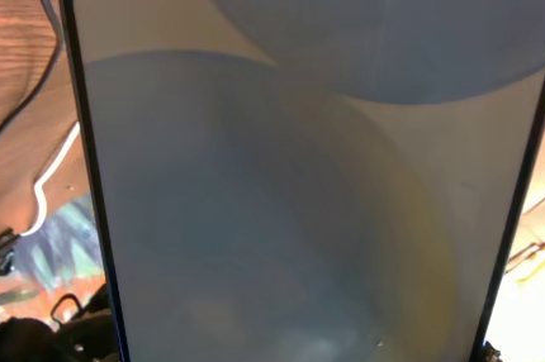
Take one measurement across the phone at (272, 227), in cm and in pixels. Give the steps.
True size ≈ 7.6 cm
Opposite edges: (99, 227), (513, 227)
Size in pixels = 513 − 99 = 414 px
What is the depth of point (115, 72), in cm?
6.4
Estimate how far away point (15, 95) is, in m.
0.343
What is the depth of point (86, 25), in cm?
6.2
